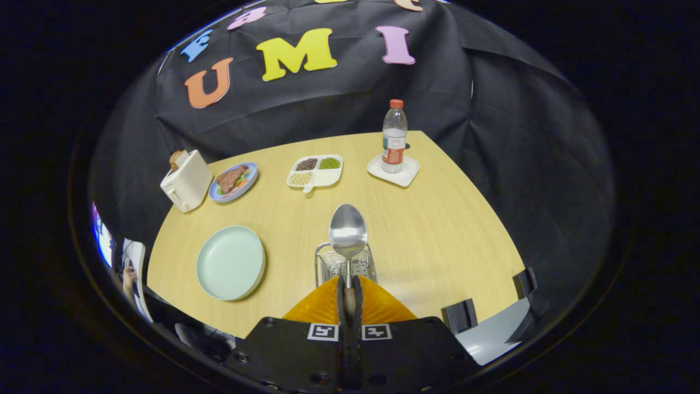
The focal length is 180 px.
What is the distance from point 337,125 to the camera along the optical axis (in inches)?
31.42

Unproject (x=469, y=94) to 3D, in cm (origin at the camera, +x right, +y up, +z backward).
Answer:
(61.2, 65.6, -60.4)

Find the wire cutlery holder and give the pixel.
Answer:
[328,261]

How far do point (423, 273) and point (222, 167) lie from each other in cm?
89.9

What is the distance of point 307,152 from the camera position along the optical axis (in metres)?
0.626

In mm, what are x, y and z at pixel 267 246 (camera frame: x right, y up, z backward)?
(-192, -112, -343)

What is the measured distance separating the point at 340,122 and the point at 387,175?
0.518 meters

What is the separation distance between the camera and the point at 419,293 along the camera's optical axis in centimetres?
24.2

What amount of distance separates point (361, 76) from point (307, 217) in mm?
746

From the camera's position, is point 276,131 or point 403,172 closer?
point 403,172

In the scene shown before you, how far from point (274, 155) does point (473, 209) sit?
73.4 cm

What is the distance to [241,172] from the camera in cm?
53.5

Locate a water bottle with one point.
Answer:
(394, 137)

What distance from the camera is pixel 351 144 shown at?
64.1 cm

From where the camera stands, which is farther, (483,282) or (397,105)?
(397,105)

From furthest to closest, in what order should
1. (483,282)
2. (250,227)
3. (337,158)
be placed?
(337,158), (250,227), (483,282)

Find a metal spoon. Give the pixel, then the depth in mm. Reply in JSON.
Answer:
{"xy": [348, 234], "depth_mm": 157}

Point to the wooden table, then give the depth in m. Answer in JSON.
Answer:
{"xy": [437, 241], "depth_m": 0.313}

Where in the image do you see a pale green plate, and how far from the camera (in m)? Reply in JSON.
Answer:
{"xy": [229, 262], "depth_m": 0.300}

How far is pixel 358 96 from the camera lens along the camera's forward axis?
691 millimetres

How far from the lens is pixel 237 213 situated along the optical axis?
42.4 centimetres

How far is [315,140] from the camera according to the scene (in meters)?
0.704

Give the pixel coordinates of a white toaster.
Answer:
[186, 180]
